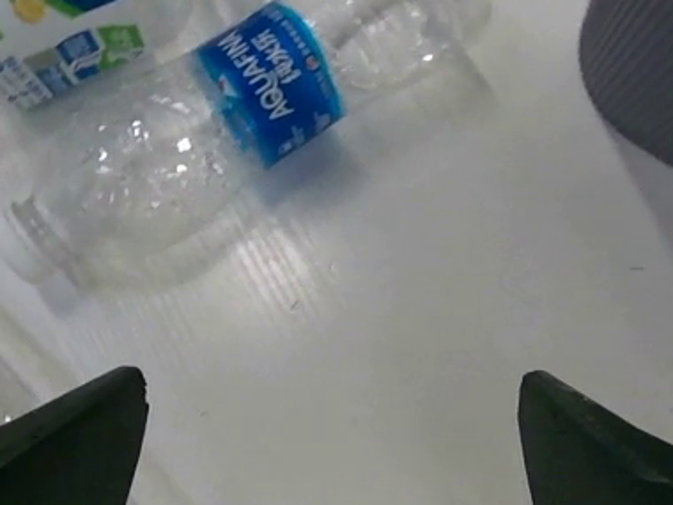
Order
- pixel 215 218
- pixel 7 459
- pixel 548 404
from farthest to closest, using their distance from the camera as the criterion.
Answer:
pixel 215 218 → pixel 548 404 → pixel 7 459

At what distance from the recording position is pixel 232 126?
0.923 ft

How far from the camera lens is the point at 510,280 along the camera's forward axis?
320mm

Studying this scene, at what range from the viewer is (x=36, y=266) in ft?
0.893

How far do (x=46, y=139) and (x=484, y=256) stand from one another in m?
0.209

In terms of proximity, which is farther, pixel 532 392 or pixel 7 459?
pixel 532 392

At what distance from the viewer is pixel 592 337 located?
0.315 metres

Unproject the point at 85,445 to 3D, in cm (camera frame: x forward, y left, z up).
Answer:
(11.8, 4.3, -3.3)

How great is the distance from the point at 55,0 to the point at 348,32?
0.114 m

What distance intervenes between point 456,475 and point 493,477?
1.7cm

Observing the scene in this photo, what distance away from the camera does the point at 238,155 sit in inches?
11.60

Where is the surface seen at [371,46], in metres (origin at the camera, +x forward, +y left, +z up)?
(0.301, -0.015, 0.087)

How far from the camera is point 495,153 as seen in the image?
0.333 metres

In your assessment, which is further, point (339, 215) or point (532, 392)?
point (339, 215)

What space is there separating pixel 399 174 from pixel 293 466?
0.142m

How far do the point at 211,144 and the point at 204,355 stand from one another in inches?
3.60

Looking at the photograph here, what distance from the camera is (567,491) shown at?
0.112 metres

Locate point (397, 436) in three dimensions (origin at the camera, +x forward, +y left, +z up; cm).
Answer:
(30.2, -2.7, -8.1)

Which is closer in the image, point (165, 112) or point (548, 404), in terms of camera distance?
point (548, 404)

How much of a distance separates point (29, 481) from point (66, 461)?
1.2cm

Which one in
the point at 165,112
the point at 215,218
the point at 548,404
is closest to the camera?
the point at 548,404

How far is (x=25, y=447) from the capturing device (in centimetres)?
9.8

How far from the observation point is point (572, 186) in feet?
1.085
